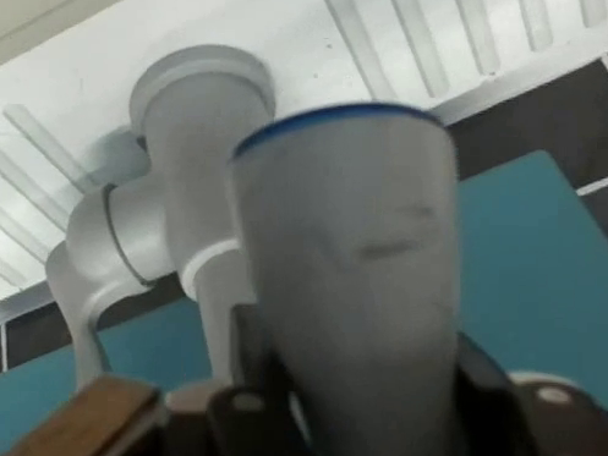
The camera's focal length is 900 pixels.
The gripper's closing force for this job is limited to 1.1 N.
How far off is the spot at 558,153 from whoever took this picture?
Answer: roughly 0.321 m
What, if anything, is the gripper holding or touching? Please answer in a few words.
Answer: A pale, tapered cylindrical object with a blue rim
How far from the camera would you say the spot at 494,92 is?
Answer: roughly 0.341 m
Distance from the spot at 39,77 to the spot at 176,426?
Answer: roughly 0.198 m
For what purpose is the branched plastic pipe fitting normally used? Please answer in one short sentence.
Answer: It is normally used to join pipes so that water or waste can flow through them.
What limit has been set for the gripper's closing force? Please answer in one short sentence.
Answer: The closing force is limited to 1.1 N.
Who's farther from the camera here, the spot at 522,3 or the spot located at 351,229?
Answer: the spot at 522,3
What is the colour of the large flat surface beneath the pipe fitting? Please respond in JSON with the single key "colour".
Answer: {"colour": "teal"}
